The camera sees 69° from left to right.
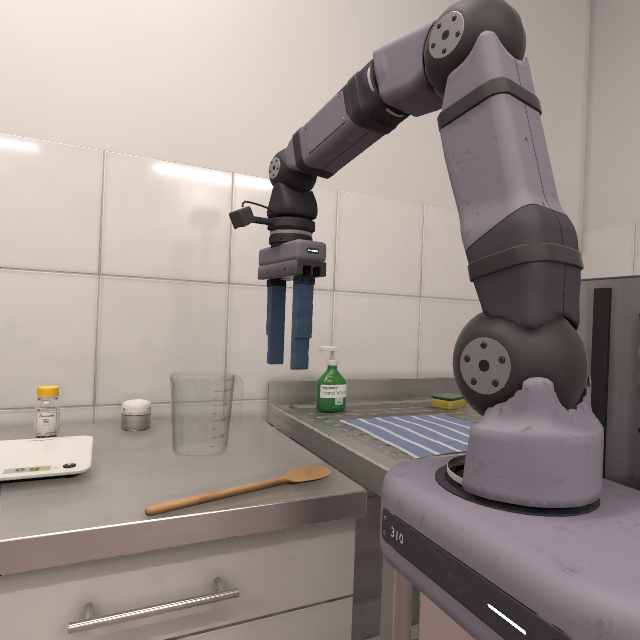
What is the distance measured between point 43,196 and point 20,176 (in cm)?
5.8

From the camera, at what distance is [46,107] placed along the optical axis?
1031mm

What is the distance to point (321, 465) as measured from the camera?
2.716 feet

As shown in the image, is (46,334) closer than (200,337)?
Yes

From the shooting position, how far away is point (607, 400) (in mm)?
445

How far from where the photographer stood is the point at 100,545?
0.559 m

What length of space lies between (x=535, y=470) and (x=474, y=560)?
7.9 cm

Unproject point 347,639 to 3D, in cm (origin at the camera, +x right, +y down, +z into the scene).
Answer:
(4.3, 50.4, 73.8)

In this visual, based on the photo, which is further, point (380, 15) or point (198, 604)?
point (380, 15)

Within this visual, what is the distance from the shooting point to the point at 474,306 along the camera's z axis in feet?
5.108

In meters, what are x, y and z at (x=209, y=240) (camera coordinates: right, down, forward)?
(-0.280, -0.201, 1.185)

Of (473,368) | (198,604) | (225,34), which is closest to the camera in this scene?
(473,368)

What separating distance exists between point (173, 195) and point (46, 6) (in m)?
0.469

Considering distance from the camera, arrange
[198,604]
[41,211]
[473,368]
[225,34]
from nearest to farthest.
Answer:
[473,368] → [198,604] → [41,211] → [225,34]

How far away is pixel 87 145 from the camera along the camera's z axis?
3.497 ft

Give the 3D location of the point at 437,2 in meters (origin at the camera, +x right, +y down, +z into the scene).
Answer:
(0.370, -1.000, 1.474)

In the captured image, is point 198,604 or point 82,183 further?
point 82,183

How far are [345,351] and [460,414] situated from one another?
357 mm

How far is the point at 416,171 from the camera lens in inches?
57.07

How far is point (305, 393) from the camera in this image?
1.286 m

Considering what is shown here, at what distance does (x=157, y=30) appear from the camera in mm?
1125

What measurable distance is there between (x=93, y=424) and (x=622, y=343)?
103.9cm

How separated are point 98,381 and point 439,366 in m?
0.987
